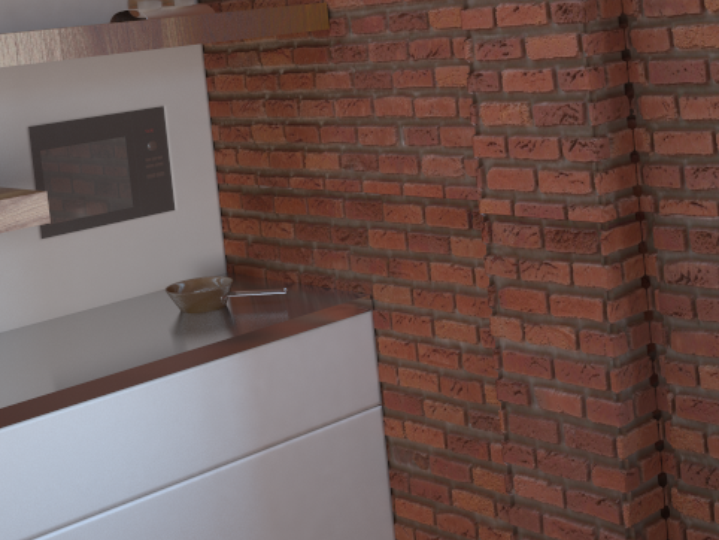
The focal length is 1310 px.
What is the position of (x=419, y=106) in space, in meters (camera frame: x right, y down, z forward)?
(0.16, -0.44, 3.50)

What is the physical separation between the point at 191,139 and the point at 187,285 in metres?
0.53

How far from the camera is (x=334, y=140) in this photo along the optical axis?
12.5 feet

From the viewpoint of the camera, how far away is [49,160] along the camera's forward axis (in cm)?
392

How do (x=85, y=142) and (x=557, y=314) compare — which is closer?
(x=557, y=314)

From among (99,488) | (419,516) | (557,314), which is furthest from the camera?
(419,516)

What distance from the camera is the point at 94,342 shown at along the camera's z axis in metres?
3.64

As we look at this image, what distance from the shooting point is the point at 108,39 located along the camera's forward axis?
326 cm

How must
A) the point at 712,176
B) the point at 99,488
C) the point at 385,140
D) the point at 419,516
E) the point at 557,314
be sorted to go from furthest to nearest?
the point at 419,516, the point at 385,140, the point at 99,488, the point at 557,314, the point at 712,176

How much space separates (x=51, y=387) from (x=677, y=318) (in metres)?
1.48

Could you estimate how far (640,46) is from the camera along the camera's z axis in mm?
2896

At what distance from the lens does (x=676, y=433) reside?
121 inches

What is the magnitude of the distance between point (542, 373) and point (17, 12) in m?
1.84

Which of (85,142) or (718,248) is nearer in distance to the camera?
(718,248)

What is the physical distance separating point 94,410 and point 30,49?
0.88 m

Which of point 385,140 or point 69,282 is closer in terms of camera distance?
point 385,140

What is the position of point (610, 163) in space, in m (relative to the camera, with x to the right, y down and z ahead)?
(0.57, -0.24, 2.95)

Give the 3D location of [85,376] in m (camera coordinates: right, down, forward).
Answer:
(-0.66, 0.25, 3.31)

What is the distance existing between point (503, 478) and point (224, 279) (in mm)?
1005

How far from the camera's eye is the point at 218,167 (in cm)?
431

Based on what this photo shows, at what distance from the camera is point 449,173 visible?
3465 mm

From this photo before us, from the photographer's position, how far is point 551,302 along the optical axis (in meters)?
3.10

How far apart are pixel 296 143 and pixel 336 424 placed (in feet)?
2.73
